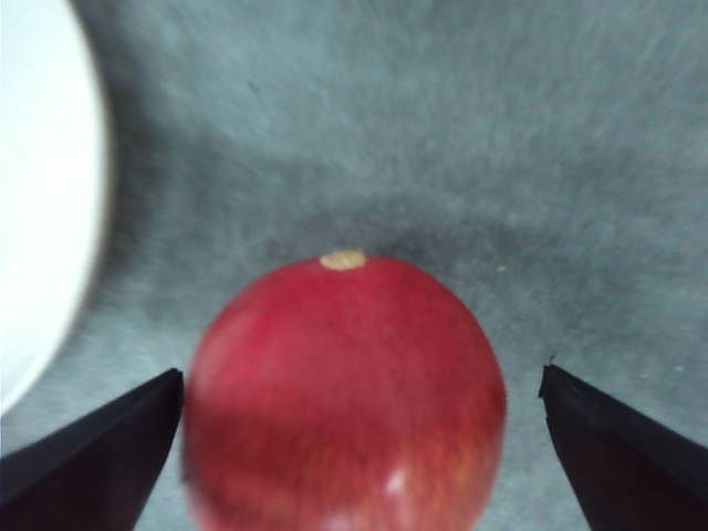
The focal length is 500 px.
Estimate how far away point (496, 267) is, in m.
0.156
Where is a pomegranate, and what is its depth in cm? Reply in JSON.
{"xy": [344, 394], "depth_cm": 9.3}
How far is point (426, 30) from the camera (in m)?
0.154
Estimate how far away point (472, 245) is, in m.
0.156
